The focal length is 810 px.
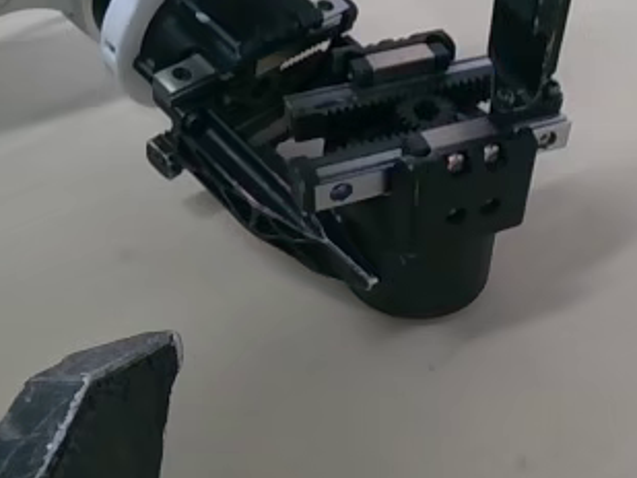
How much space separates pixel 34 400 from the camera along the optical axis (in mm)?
75

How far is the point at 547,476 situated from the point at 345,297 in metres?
0.078

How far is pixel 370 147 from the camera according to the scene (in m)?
0.197

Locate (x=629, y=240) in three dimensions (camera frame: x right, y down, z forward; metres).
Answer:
(0.096, 0.000, 0.241)

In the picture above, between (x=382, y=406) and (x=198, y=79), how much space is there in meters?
0.106

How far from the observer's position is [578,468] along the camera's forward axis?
192mm

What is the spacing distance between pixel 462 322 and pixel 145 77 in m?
0.123

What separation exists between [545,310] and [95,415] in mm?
173

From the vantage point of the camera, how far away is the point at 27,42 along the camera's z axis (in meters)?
0.347

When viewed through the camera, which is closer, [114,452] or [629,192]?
[114,452]

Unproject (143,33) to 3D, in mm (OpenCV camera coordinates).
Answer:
(-53, -63, 253)

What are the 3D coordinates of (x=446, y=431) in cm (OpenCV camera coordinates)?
(3.3, 4.9, 20.4)

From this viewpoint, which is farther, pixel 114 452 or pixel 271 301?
pixel 271 301

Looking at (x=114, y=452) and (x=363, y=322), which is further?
(x=363, y=322)

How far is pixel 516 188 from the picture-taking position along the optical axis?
0.205 meters

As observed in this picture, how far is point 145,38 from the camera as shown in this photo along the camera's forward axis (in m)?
0.254

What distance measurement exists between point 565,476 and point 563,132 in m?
0.087

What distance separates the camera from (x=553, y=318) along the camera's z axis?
225 millimetres

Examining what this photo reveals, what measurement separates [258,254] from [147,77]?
6.4cm

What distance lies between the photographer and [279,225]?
234 millimetres

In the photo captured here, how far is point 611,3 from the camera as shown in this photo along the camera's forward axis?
0.333 m
